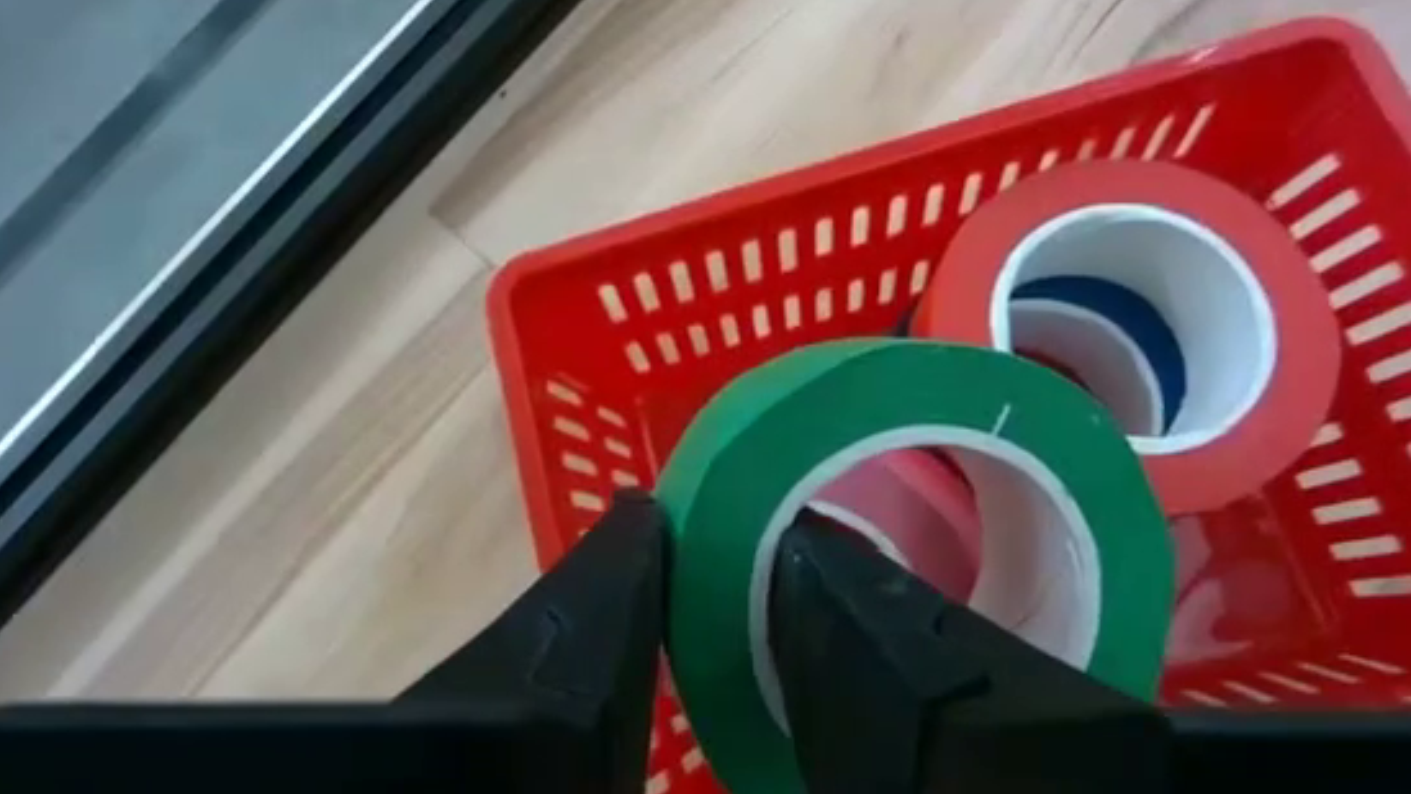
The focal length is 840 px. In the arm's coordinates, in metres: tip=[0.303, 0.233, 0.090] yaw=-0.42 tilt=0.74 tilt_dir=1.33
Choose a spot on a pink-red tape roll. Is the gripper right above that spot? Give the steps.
Pink-red tape roll: at (1132, 330)
Going straight down, the gripper lands at: (713, 530)
Gap right in the image ≈ 0.079 m
Gap up in the image ≈ 0.047 m
Image right, in the arm's axes = (cos(yaw), sin(yaw)) = (cos(-0.42), sin(-0.42)) = (0.913, -0.408)
Image up, in the arm's axes = (-sin(yaw), cos(yaw)) = (0.408, 0.913)
Move = gap right × image right + gap up × image up = 0.079 × (0.913, -0.408) + 0.047 × (0.408, 0.913) = (0.091, 0.011) m
New position = tip + move = (0.303, 0.233) + (0.091, 0.011) = (0.394, 0.244) m
Length of the move = √(0.091² + 0.011²) = 0.092 m
Lined up (within 0.02 m)? 0.092 ≥ 0.02, so no
